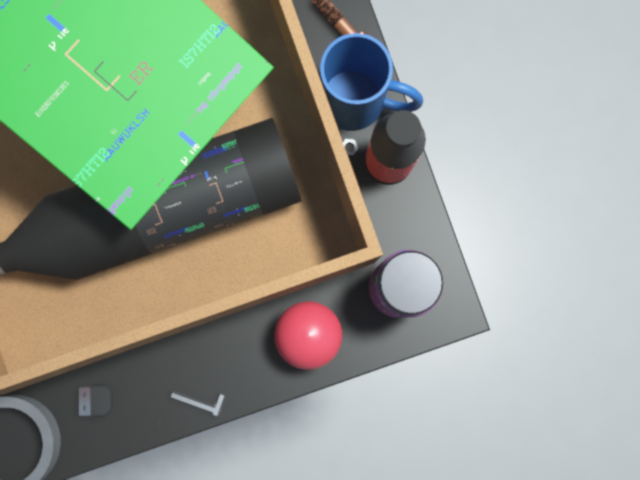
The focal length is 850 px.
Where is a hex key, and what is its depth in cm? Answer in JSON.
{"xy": [200, 403], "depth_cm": 85.3}
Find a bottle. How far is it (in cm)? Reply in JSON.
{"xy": [395, 147], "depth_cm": 74.6}
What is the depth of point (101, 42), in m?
0.72
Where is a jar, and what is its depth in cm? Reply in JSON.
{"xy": [406, 284], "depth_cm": 75.1}
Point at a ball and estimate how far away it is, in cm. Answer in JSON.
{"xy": [308, 335], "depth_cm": 80.0}
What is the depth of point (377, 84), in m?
0.88
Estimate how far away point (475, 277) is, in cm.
180.2
